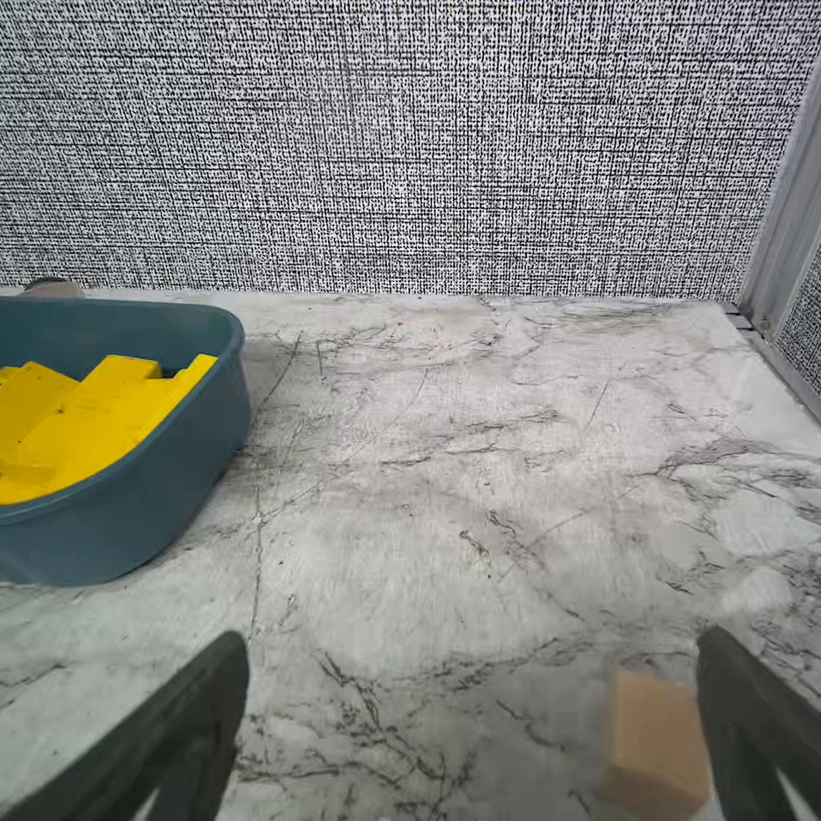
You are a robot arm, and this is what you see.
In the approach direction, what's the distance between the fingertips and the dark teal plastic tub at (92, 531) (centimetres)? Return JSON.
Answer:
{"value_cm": 9}
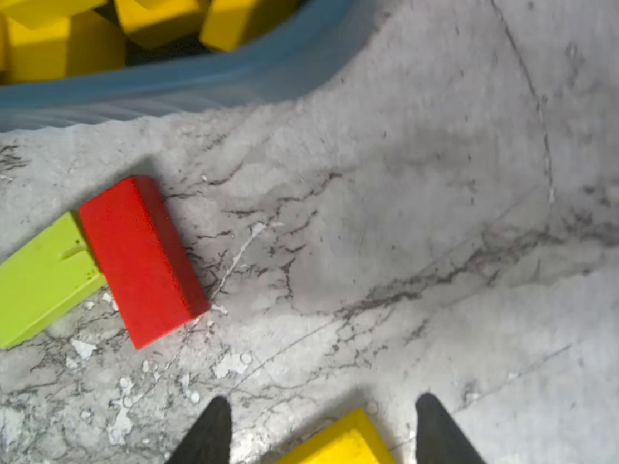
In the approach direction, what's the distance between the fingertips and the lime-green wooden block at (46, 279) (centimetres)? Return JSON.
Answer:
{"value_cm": 7}
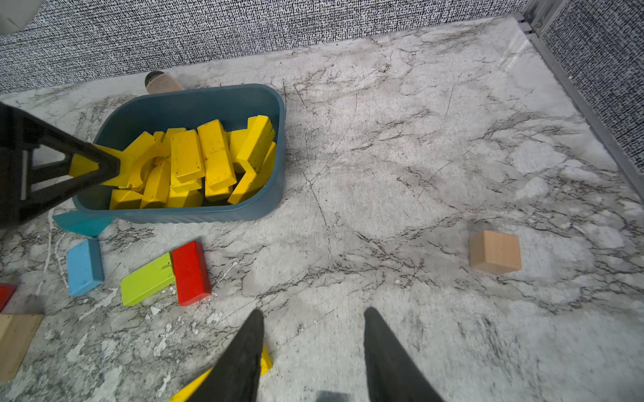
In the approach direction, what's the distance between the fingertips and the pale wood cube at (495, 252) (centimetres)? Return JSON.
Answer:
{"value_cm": 10}
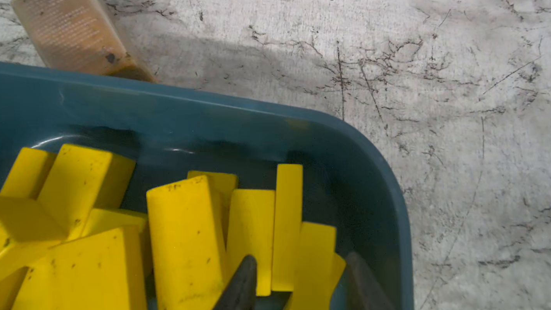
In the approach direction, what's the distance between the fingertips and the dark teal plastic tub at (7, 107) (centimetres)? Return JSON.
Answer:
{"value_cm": 6}
